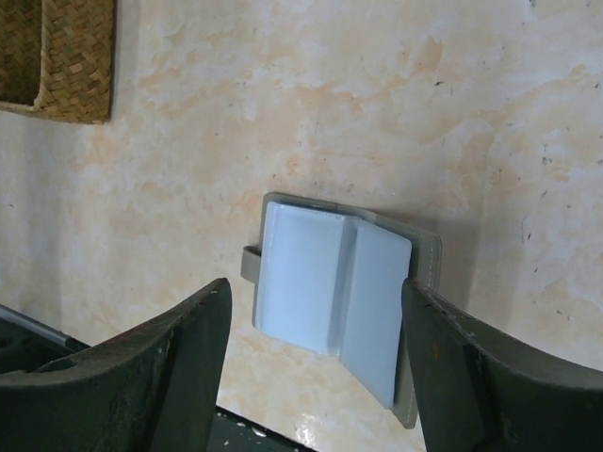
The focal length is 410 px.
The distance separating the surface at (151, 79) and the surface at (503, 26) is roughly 283 mm.
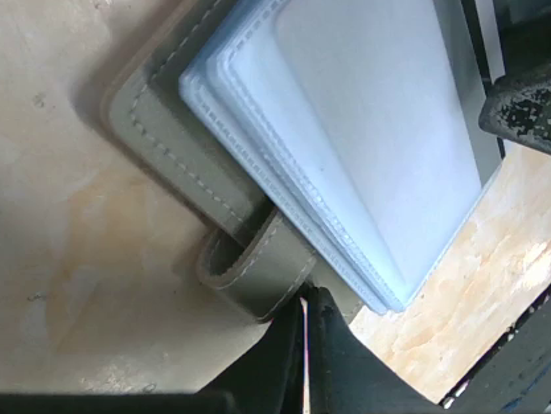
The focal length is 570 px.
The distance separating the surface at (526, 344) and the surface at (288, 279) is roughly 207 mm.
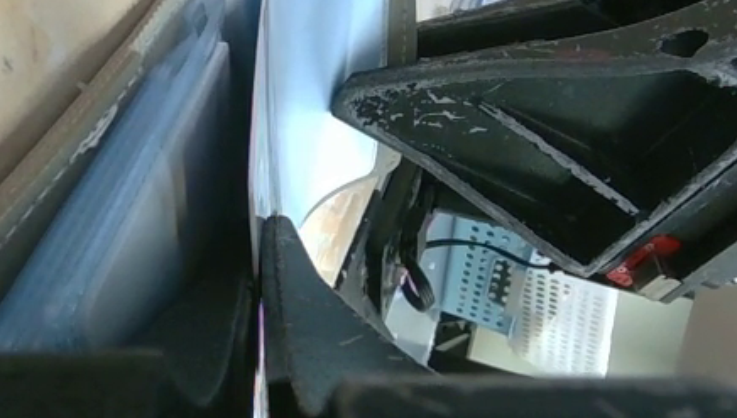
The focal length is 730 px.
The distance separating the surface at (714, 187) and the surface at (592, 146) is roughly 29 mm.
